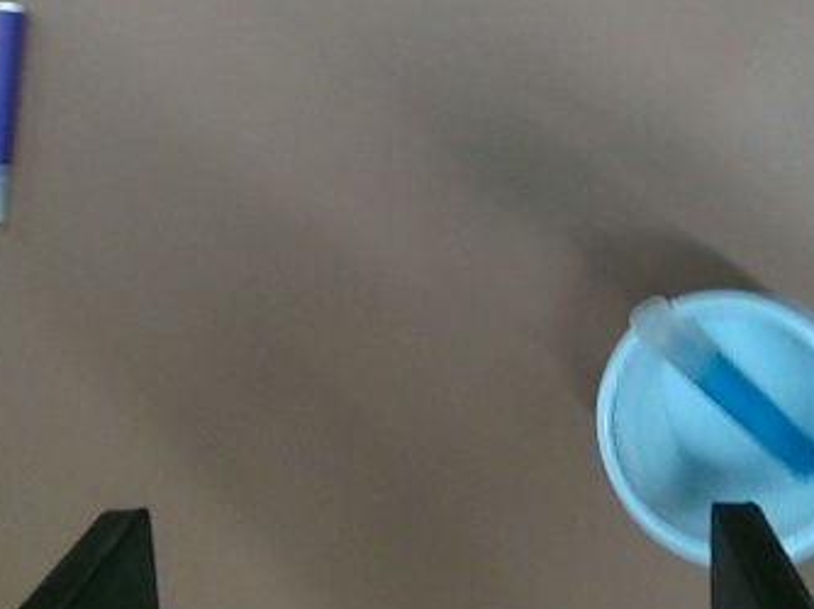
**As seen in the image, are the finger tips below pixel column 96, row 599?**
No.

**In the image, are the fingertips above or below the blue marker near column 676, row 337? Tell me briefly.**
In the image, the fingertips are below the blue marker near column 676, row 337.

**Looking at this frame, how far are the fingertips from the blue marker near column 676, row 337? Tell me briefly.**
My estimate: 0.18 m.

